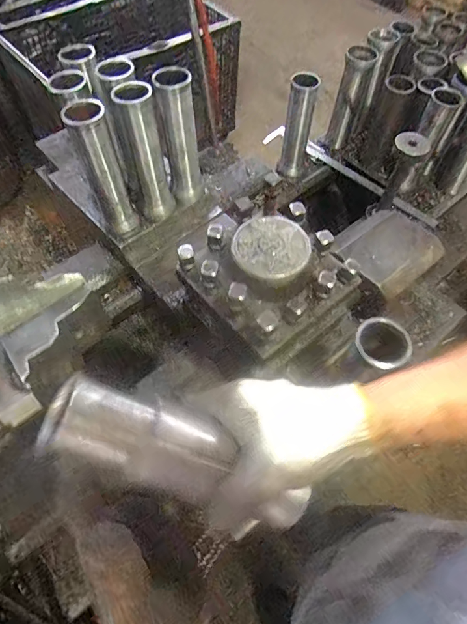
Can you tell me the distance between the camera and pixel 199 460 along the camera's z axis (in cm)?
26.7

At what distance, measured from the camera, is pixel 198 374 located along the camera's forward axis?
577 millimetres

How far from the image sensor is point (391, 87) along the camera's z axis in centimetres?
70.8

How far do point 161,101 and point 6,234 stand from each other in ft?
2.978

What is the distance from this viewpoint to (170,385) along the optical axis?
576 mm

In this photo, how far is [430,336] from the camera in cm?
59.8

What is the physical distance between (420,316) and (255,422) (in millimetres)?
452

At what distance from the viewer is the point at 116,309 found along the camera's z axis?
2.178 ft

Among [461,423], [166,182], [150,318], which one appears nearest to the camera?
[461,423]

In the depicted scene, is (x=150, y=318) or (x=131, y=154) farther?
(x=150, y=318)

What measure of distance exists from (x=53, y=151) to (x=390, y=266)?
629mm

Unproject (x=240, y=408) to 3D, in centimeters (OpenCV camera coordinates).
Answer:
(0.5, 6.8, 27.8)

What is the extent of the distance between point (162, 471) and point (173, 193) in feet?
1.588

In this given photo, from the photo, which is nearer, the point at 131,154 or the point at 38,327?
the point at 38,327

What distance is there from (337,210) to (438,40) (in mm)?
383

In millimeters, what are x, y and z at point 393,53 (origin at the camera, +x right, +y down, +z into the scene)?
(306, -494, 755)

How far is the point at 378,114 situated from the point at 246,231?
51.6 centimetres

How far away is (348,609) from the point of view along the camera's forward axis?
0.315 m

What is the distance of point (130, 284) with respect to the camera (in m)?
0.667

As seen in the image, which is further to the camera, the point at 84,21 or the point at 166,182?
the point at 84,21

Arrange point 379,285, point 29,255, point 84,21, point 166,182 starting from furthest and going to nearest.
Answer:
point 84,21
point 29,255
point 166,182
point 379,285

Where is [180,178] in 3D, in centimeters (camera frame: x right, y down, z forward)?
(-8.4, -21.1, 62.8)

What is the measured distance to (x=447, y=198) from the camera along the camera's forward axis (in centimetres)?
78.2
